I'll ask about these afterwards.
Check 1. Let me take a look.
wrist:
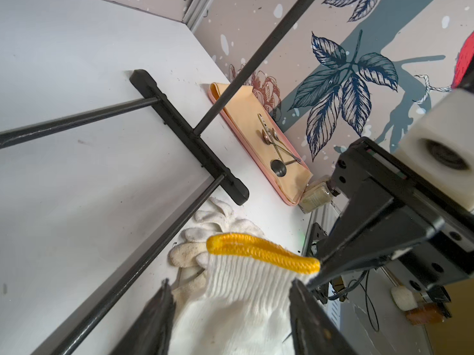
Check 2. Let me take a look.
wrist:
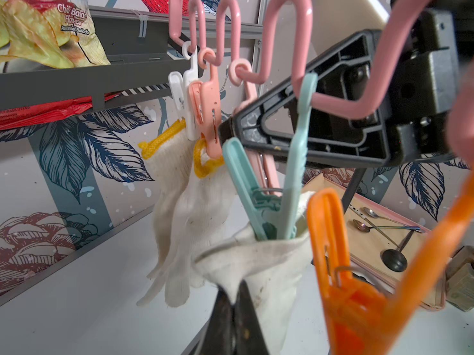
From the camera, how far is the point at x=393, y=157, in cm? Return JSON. {"estimate_cm": 11.2}
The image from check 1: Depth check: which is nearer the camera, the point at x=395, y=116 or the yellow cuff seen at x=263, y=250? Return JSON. {"estimate": "yellow cuff seen at x=263, y=250"}
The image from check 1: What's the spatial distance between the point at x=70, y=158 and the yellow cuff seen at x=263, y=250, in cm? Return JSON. {"estimate_cm": 25.9}
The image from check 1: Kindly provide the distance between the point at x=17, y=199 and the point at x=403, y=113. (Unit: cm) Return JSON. {"estimate_cm": 82.8}
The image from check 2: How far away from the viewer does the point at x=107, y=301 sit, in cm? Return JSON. {"estimate_cm": 40.1}
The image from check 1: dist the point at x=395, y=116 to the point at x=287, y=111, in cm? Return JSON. {"estimate_cm": 31.1}
